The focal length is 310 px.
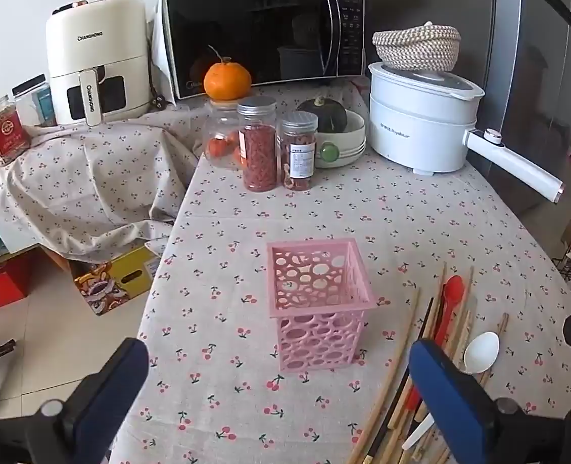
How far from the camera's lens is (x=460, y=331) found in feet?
0.950

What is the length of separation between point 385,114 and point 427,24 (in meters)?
0.213

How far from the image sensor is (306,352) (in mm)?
250

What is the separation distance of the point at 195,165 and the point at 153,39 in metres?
0.314

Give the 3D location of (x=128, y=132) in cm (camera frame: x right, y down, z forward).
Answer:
(-32.0, -20.9, 55.9)

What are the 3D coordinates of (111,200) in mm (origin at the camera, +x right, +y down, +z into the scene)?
(-376, -73, 598)

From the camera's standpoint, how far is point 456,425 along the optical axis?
63 mm

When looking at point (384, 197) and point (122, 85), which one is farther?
point (122, 85)

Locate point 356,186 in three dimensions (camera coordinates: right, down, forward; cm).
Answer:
(12.0, -7.8, 51.7)

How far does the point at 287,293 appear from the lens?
0.966 feet

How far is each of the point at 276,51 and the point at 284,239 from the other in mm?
432

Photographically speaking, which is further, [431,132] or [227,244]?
[431,132]

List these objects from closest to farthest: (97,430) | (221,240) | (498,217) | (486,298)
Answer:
(97,430), (486,298), (221,240), (498,217)

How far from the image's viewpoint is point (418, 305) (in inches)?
12.85

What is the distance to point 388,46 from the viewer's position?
0.486 m

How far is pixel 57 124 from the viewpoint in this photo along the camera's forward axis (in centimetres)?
53.8

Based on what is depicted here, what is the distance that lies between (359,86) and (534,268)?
0.658 m

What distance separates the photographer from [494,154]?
444mm

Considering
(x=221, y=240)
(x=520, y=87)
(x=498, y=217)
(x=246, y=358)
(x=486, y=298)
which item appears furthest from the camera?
(x=520, y=87)

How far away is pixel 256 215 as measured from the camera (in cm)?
45.4

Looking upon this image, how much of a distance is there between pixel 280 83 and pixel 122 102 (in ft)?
1.175

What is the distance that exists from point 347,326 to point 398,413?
0.317ft
